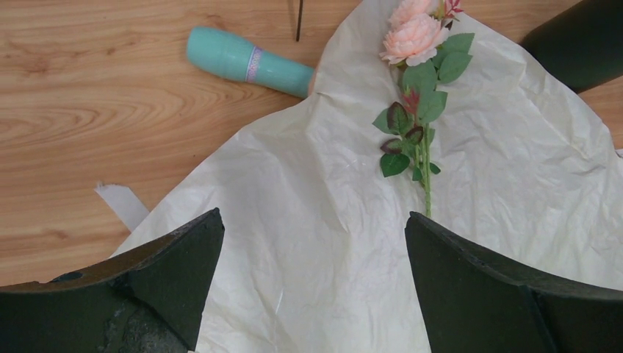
(1) Not the length, the width: how wide is the teal tube @ <221, 53>, in inches? Just the number.
Solution: 1.4
(2) Length of the teal tube @ <221, 53>, in inches? Just the number.
Solution: 4.8
(3) Guess how far the paper @ <312, 290> is from the lens. Report lengths in inches. Just the number.
Solution: 12.9
(4) What's the depth of the teal tube @ <221, 53> in this frame, in inches? Just the number.
Solution: 12.0
